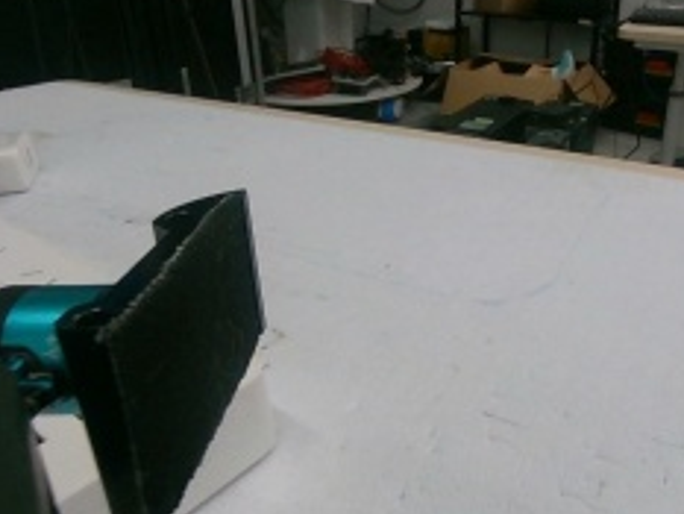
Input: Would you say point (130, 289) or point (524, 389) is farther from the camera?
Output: Point (524, 389).
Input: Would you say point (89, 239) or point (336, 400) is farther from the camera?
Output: Point (89, 239).
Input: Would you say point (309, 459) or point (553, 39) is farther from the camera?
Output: Point (553, 39).
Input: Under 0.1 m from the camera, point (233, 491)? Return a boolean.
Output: False
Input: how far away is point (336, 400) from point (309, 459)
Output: 0.027 m.
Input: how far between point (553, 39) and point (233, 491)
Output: 3.236 m.
